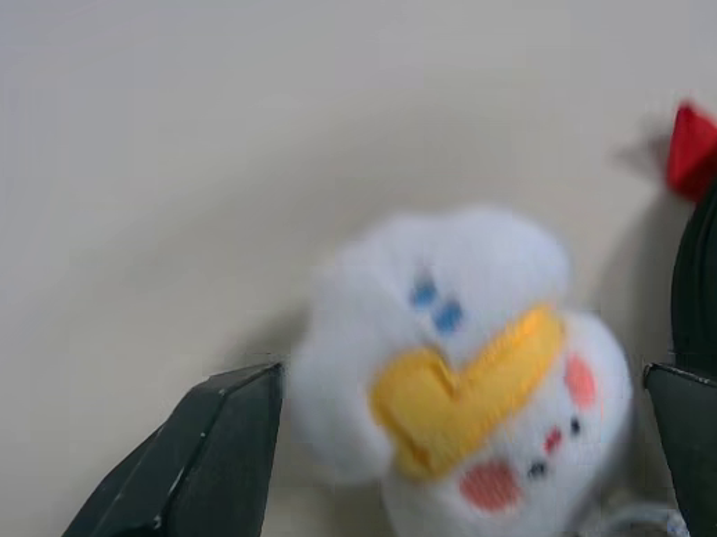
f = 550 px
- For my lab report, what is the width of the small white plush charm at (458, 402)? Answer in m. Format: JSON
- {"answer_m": 0.066}
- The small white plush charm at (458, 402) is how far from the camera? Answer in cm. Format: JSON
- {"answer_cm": 9.4}
